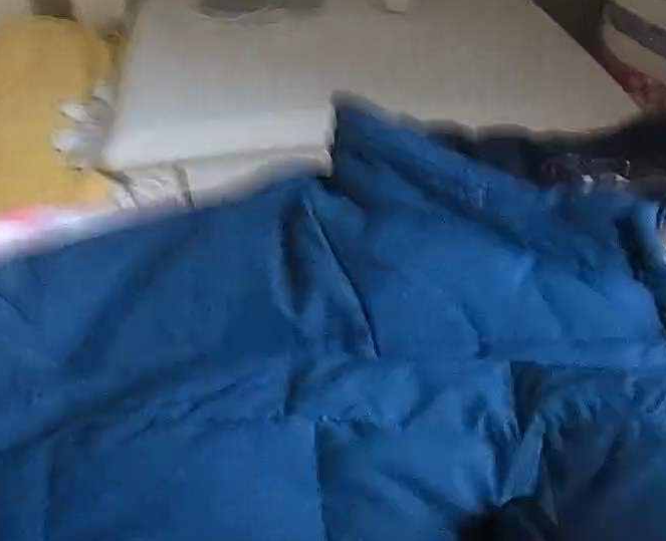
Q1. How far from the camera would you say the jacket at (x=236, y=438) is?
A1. The distance from the camera to the jacket at (x=236, y=438) is 133 mm.

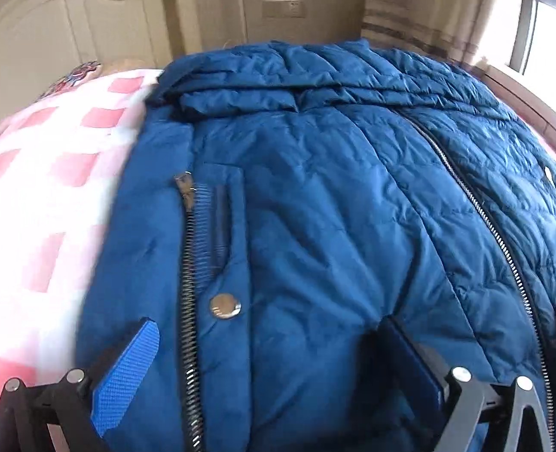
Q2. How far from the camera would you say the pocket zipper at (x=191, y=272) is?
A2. The distance from the camera to the pocket zipper at (x=191, y=272) is 134 mm.

